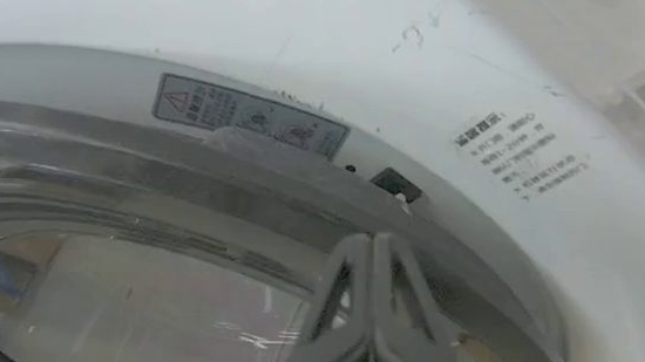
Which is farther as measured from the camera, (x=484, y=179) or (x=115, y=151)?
(x=484, y=179)

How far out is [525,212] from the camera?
0.23 meters

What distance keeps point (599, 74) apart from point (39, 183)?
0.19 metres

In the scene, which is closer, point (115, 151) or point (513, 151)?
point (115, 151)

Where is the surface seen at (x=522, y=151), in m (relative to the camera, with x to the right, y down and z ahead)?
(0.074, -0.011, 0.212)

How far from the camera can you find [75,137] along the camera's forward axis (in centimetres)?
17.9

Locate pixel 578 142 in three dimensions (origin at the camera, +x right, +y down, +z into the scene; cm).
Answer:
(9.2, -1.4, 20.5)

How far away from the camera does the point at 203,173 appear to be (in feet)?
0.58

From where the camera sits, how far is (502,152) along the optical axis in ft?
0.71

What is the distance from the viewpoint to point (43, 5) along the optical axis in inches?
8.17

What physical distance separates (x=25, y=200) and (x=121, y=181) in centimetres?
4.6

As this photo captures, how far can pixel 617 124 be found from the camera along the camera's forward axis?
19.8cm

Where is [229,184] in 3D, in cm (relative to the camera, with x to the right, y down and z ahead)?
(-2.8, 0.1, 17.7)

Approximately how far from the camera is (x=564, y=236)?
0.24 m

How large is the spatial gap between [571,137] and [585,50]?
32 mm

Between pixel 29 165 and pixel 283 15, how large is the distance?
0.302 ft

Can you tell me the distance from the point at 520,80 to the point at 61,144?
0.481 ft

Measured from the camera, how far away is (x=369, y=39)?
192 millimetres

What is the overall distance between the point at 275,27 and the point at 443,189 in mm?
92

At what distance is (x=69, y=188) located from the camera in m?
0.18
